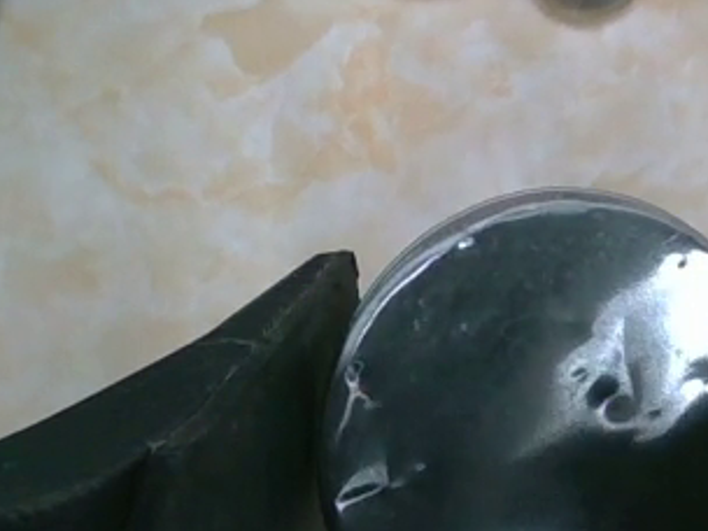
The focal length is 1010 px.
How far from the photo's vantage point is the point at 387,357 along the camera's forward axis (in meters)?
0.114

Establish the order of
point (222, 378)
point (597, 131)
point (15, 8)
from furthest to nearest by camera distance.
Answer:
point (15, 8)
point (597, 131)
point (222, 378)

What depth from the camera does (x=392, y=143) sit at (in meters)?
0.330

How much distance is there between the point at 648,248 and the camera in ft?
0.363

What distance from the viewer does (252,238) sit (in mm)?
334

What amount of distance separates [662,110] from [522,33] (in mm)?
53

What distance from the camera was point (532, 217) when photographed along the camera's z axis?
0.371 ft

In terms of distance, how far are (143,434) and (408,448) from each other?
3.4 cm

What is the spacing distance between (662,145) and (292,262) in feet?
0.412

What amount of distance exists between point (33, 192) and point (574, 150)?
173 millimetres

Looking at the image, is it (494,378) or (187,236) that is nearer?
(494,378)

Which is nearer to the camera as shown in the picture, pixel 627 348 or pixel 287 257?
pixel 627 348

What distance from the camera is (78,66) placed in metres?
0.345

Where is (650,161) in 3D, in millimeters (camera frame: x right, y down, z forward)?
(97, -33, 318)

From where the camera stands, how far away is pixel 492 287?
113mm

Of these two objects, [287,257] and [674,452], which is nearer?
[674,452]

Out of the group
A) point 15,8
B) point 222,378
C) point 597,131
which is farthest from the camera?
point 15,8

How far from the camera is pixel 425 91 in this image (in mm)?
330

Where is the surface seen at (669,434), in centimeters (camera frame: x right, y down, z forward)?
(3.5, 1.9, 11.0)

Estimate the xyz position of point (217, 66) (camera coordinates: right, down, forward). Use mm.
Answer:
(-43, -65, 339)

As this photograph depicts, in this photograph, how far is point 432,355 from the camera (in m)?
0.114

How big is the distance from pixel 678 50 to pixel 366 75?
4.11 inches
